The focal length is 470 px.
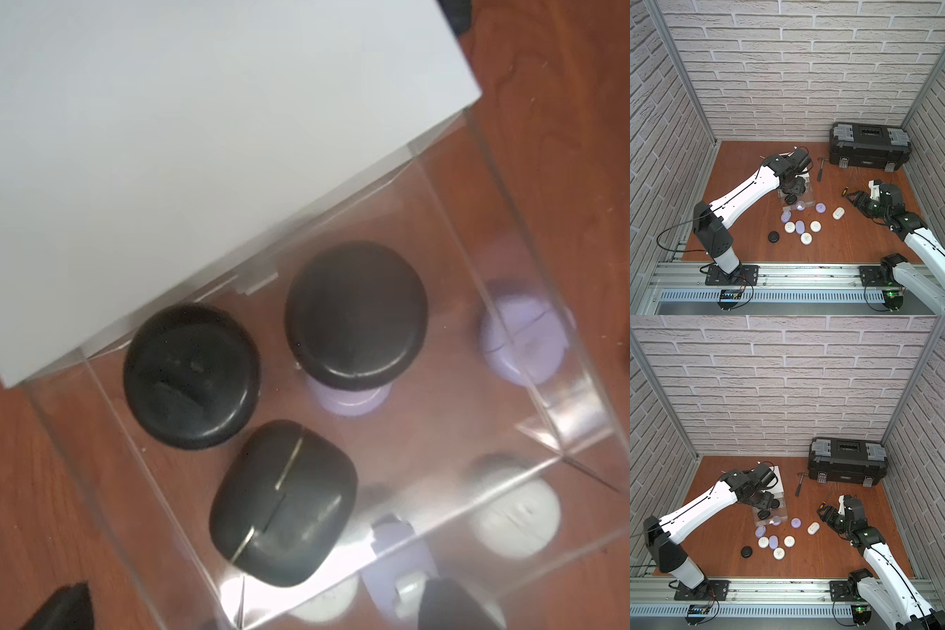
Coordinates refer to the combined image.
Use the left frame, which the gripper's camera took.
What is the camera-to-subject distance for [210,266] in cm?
13.4

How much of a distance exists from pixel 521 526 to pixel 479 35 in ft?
0.845

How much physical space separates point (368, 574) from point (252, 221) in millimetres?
228

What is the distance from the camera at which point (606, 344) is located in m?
0.294

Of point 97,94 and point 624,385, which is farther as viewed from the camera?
point 624,385

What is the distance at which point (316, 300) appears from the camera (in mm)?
158

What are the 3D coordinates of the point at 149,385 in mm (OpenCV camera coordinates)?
(-56, 22, 151)

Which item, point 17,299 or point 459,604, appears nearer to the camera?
point 459,604

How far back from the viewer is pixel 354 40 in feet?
0.431

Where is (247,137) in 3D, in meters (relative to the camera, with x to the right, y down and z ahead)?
(-0.019, -0.046, 0.130)

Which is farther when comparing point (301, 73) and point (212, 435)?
point (212, 435)

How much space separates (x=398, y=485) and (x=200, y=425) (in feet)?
0.569

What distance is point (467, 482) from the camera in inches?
11.55

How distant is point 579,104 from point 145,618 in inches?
15.13

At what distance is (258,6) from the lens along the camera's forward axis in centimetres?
13.1

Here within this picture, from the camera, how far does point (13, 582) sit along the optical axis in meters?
0.277

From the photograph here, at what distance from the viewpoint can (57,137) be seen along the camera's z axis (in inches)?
4.93

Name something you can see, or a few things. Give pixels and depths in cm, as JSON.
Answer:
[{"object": "drawer cabinet", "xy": [106, 114], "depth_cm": 12.6}]
